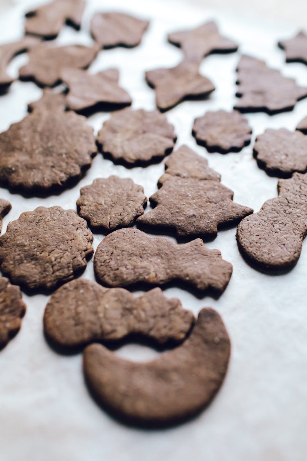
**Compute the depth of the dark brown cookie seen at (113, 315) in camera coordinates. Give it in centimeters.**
I'd say 27.8 centimeters.

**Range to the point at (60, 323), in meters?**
0.277 meters from the camera.

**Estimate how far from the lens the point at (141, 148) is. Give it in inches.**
Roughly 14.0 inches from the viewpoint.

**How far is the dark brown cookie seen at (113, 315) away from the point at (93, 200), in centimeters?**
Roughly 7.7 centimeters.

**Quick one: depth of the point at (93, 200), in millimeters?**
Approximately 329 millimeters.

